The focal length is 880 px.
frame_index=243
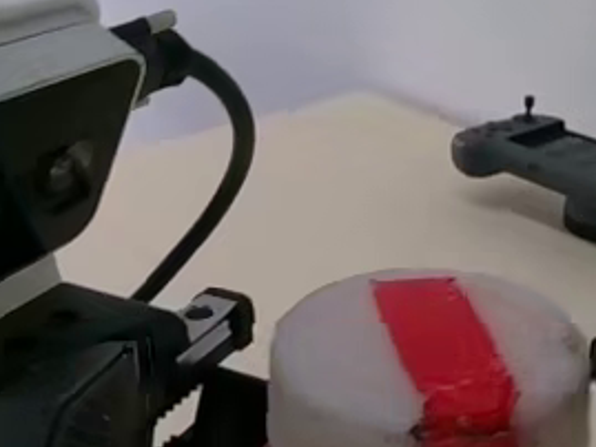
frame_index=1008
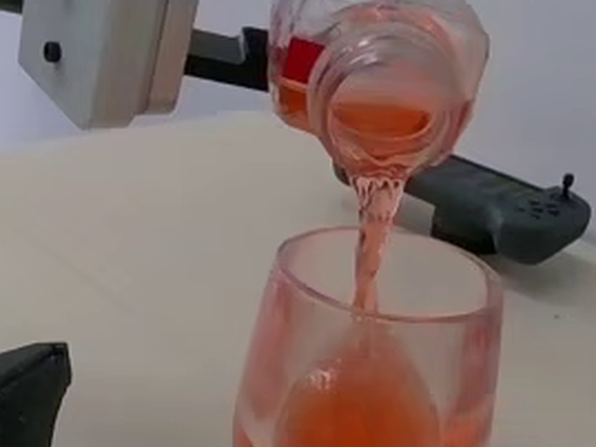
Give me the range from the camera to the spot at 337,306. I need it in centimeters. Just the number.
20.0

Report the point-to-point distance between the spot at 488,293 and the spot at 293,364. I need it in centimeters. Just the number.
5.7

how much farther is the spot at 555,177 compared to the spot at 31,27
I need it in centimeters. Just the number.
49.6

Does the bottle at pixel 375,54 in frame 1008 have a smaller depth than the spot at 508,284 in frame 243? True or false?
false

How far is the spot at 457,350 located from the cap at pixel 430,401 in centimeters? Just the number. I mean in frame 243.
0.9

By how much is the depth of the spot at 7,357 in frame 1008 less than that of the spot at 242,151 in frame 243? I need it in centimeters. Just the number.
12.7

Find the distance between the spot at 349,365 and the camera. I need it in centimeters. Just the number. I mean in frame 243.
9.5

